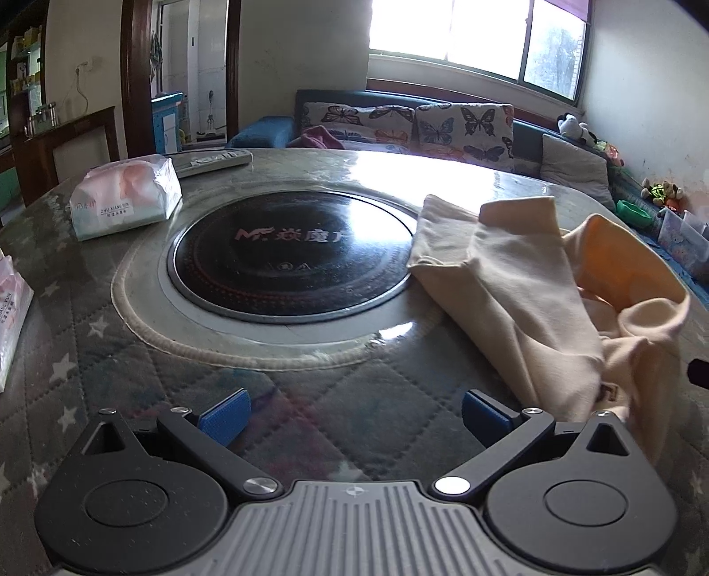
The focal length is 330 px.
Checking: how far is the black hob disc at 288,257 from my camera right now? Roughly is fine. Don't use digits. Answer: Twenty-seven centimetres
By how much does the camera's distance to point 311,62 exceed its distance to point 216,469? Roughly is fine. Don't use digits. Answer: One hundred forty-four centimetres
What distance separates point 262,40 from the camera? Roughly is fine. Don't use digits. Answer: One hundred thirty-eight centimetres
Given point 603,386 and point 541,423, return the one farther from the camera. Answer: Point 603,386
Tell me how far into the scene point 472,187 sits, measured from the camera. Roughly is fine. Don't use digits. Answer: Forty-six centimetres
